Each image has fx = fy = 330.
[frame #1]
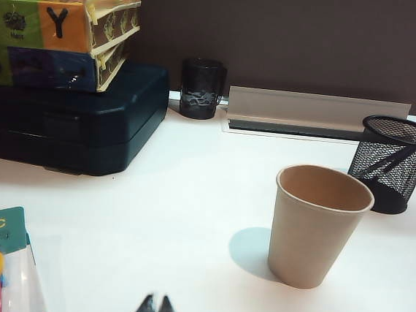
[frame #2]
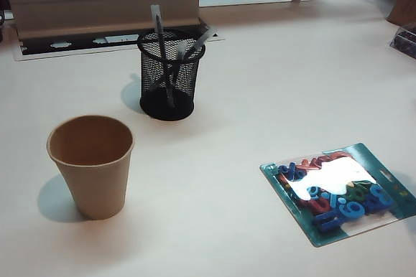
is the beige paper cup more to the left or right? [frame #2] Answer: left
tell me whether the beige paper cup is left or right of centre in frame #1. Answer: right
